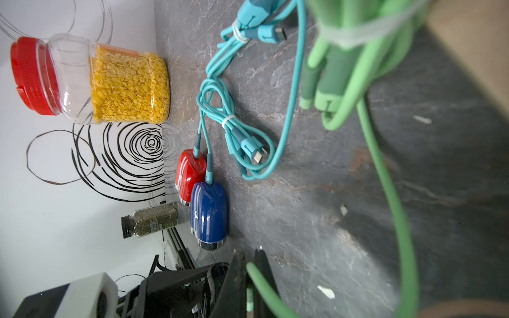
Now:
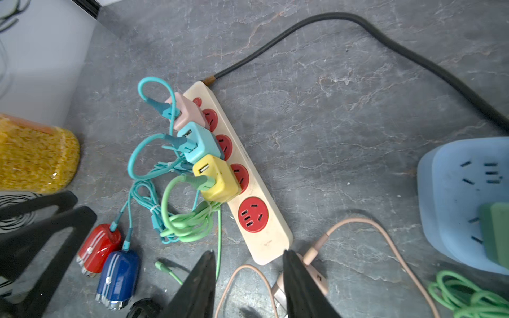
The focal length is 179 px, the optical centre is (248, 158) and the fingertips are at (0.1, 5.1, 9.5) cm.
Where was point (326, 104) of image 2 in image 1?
out of view
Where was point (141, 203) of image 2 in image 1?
[212, 116]
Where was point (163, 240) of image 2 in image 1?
[244, 173]
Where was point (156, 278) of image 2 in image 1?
[248, 226]
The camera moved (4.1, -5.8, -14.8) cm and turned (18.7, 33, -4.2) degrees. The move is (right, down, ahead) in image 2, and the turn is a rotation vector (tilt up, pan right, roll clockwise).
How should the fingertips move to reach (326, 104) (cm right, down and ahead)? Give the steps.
Match in image 1: out of view, so can't triangulate
Depth by eye: about 22.7 cm
Right of the camera: about 9.9 cm
Down from the camera: about -6.4 cm
From the fingertips = (right, down, depth) - fingertips = (9.9, -6.4, 22.7) - (0.1, 5.1, 9.5) = (9.8, -11.5, 13.2) cm
Between the fingers? no
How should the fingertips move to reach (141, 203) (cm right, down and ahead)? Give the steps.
Match in image 1: (212, 116)
Lens distortion: small
Without the rotation = (212, 116) rotated by (-18.7, -33, 4.2) degrees = (78, 165)
Parallax in x = 78 - 141 = -63 px
Pixels from centre = 78 - 248 = -170 px
Depth = (focal length * move right - pixels from centre * move ahead) / parallax = (179 * 4.1 - (-170) * (-14.8)) / (-63) = (733.9 - 2516) / (-63) = -1782.1 / (-63) = 28.3 cm
Right of the camera: about -17.0 cm
Down from the camera: about 6.7 cm
From the fingertips = (right, down, depth) - fingertips = (-17.0, 6.7, 28.3) - (0.1, 5.1, 9.5) = (-17.1, 1.6, 18.8) cm
Between the fingers? no
